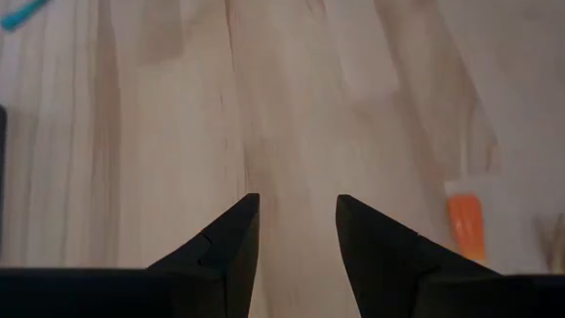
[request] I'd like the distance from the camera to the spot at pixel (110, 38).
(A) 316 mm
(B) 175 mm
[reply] A
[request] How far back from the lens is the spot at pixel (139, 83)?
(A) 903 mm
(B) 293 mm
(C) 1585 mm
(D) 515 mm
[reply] B
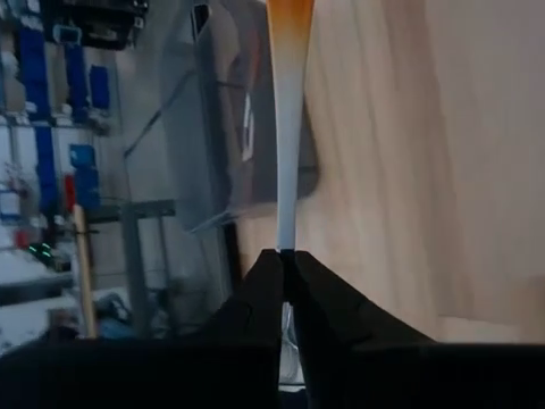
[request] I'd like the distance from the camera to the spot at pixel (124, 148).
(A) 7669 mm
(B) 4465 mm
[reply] B
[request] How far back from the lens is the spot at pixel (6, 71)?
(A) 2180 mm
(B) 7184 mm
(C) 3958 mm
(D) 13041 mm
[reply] C
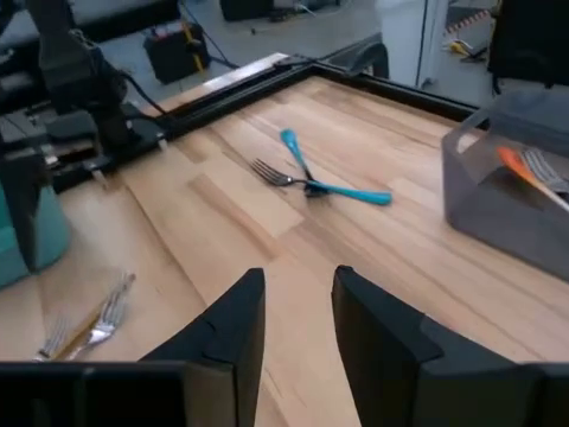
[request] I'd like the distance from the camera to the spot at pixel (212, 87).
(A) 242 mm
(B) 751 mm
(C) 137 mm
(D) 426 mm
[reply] B
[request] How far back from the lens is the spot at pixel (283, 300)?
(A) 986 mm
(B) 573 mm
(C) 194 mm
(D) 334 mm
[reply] D
